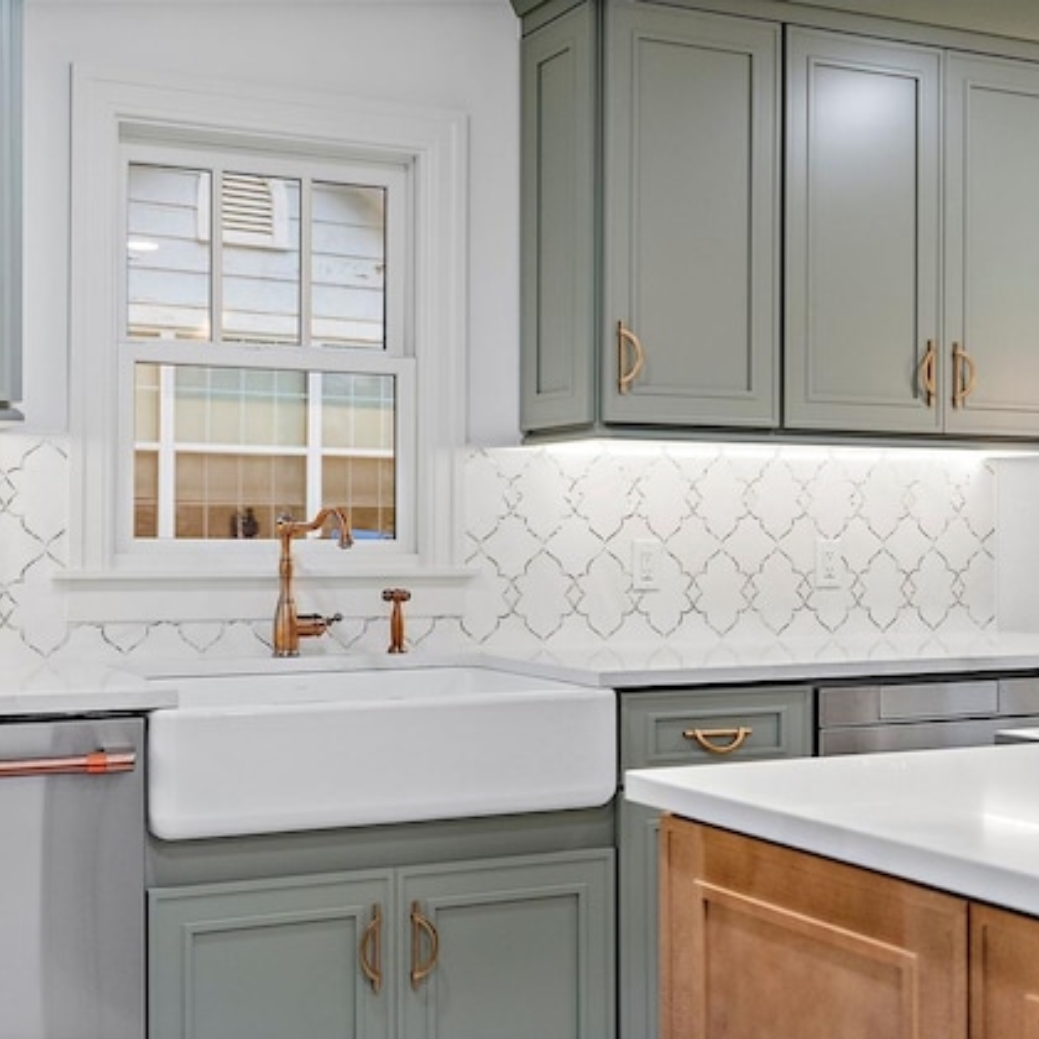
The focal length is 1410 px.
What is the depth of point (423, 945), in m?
2.553
